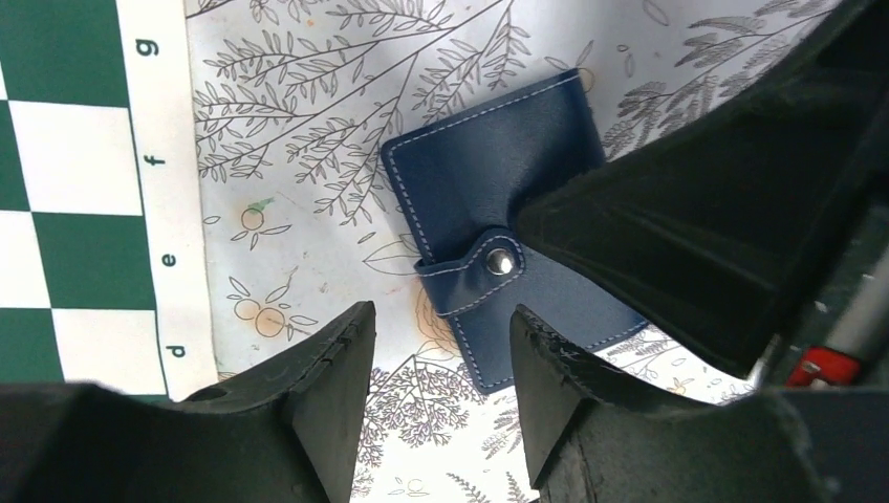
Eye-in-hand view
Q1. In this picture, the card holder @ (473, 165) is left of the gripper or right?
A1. Right, judging by the image.

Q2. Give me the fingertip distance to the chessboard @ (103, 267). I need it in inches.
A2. About 5.0 in from the chessboard.

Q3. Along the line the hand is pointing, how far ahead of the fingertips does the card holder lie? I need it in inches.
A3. Around 1.7 in to go.

